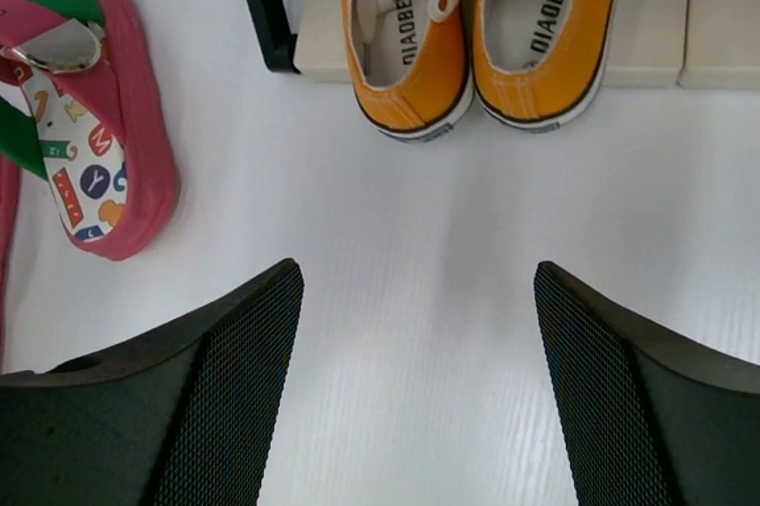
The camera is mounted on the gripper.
Suppose a camera move to centre the flip-flop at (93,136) is too small. Which side of centre will the flip-flop still be on, right or left?

left

Would lifting the flip-flop straight up in the picture leave it on the left side of the image?

yes

